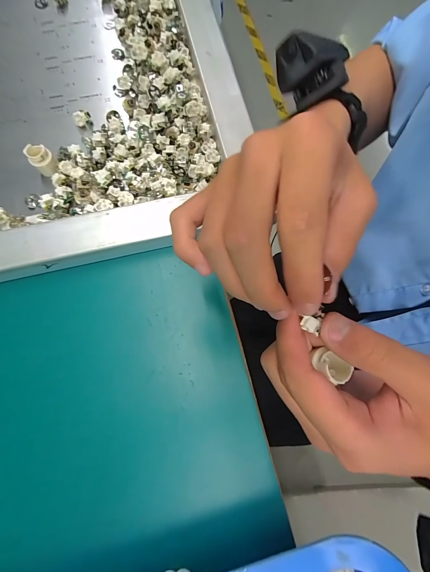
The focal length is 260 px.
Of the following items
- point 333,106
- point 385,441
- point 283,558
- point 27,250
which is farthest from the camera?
point 27,250

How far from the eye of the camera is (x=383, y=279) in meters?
0.284

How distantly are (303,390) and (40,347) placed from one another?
43.3 cm

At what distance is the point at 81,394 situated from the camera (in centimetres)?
38.5

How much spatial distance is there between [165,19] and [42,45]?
153mm

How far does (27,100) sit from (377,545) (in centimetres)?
50.2

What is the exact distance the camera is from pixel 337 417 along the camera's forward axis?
0.394 ft

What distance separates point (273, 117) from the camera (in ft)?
5.132

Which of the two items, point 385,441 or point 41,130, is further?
point 41,130

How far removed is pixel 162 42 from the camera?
28.4 cm

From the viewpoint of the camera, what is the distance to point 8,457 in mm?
303

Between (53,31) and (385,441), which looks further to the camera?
(53,31)

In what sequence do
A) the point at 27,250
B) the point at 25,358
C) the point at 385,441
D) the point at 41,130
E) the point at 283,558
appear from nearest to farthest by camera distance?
the point at 385,441
the point at 283,558
the point at 27,250
the point at 41,130
the point at 25,358

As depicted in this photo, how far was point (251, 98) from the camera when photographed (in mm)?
1508

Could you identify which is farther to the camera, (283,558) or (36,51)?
(36,51)

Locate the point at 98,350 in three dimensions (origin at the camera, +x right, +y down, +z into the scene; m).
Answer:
(-0.195, 0.108, 0.431)

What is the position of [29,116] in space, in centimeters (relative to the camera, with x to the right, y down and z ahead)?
(-20.3, -18.7, 28.2)

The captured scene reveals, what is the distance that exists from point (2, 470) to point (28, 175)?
0.327 meters

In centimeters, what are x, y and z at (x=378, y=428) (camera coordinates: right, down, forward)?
(7.5, 6.5, 11.7)

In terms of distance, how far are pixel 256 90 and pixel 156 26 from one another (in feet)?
4.936

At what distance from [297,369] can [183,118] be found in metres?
0.269

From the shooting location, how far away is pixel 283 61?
0.182m

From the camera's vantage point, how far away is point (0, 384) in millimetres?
366
